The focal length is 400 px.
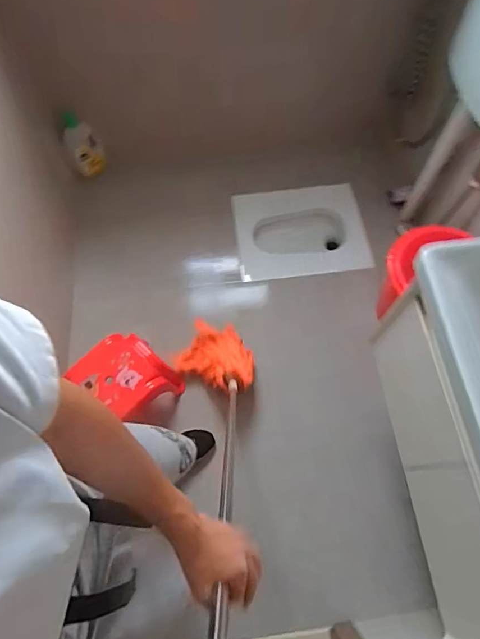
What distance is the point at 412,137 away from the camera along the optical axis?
5.399 ft

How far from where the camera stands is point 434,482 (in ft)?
4.08

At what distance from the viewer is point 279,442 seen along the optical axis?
1487 millimetres

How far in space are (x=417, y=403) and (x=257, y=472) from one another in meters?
0.60

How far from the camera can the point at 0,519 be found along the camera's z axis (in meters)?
0.27

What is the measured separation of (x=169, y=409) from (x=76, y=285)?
0.62 m

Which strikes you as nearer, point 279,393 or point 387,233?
point 279,393

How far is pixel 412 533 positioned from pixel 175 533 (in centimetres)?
104.0

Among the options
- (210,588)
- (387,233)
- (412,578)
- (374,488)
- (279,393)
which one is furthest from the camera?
(387,233)

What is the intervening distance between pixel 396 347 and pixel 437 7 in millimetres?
1286

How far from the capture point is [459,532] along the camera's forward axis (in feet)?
3.78

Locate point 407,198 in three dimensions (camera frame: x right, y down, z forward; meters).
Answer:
(0.720, -0.523, 1.689)

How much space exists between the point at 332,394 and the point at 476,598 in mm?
663

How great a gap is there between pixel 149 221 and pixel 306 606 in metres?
1.63

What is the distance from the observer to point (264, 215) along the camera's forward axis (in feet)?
6.13

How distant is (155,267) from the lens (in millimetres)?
1762

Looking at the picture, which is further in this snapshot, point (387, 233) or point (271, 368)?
point (387, 233)

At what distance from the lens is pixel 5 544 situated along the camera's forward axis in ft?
0.88

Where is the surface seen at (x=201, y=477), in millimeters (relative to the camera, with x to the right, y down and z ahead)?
(-131, 538, 1413)

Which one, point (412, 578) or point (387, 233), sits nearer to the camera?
point (412, 578)

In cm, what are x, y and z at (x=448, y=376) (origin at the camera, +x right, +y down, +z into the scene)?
(48.2, 13.1, 92.8)

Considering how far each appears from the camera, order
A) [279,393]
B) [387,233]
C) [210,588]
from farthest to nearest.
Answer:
[387,233] → [279,393] → [210,588]

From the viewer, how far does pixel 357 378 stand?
1433 mm
